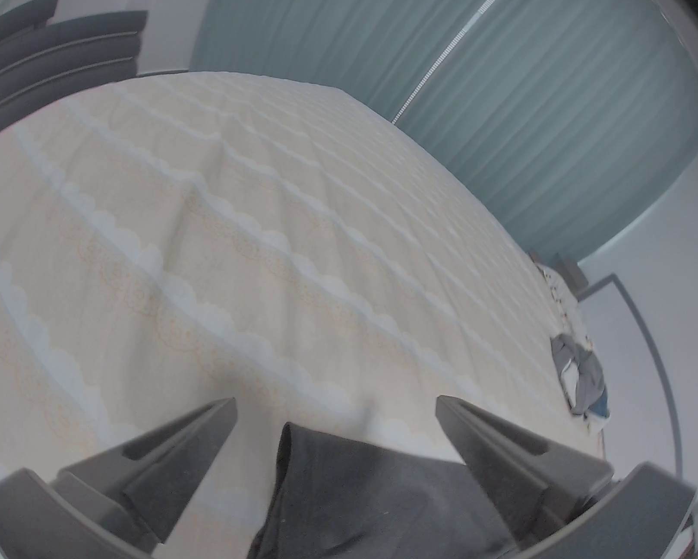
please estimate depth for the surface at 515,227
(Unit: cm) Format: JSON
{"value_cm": 138.8}

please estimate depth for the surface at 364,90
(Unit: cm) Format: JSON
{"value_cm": 113.7}

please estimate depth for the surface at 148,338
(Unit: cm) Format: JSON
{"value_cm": 8.7}

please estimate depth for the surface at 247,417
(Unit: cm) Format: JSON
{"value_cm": 9.7}

